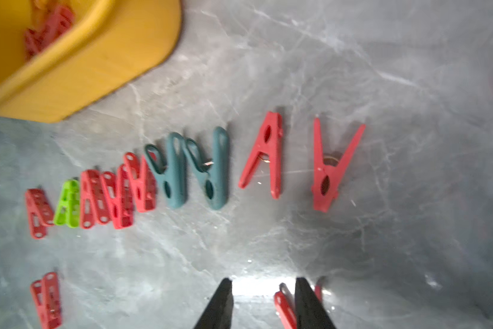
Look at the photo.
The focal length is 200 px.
Viewing this photo upside down, on which side of the red plastic clothespin seen at x=45, y=293 does the green clothespin seen at x=210, y=172 appear: right or left?
A. right
B. left
B
Tap the green clothespin seen at x=210, y=172 on its side nearest the red plastic clothespin seen at x=45, y=293. Does it scoot right or left as the camera sees it?
A. left
B. right
B
